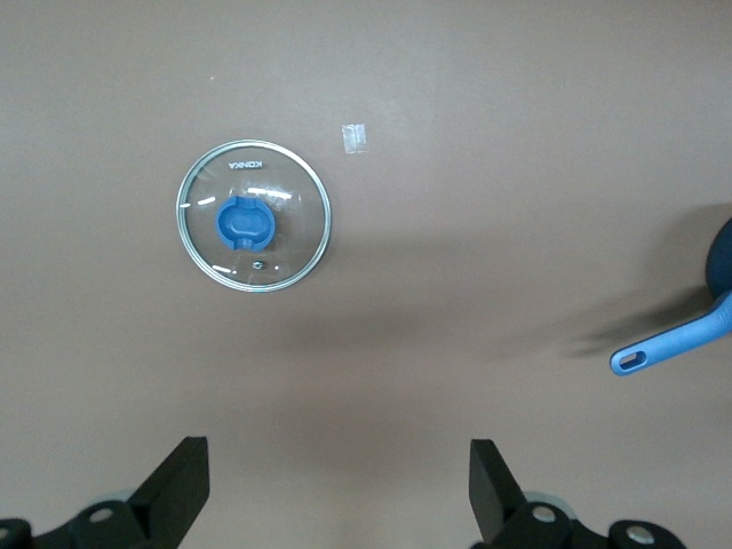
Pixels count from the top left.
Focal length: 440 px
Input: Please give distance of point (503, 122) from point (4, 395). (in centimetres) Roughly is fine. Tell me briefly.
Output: roughly 68 cm
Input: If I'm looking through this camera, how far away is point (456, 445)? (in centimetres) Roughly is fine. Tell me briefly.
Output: 58 cm.
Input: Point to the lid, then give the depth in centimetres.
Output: (247, 222), 46 cm
